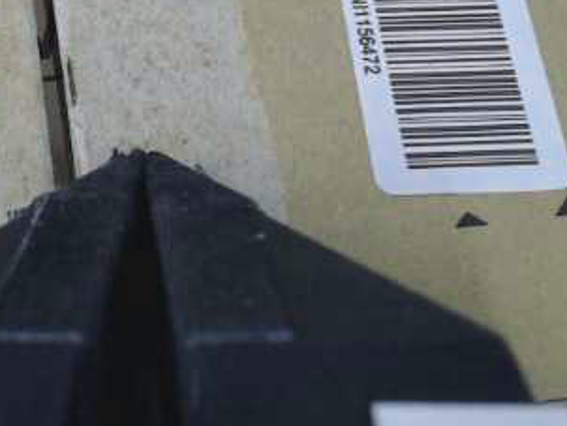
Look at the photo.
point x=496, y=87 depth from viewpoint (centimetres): 17.5
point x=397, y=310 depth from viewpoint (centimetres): 10.3
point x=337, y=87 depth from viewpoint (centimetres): 17.0
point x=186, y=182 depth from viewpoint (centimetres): 14.2
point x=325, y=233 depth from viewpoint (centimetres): 16.0
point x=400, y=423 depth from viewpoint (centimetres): 8.5
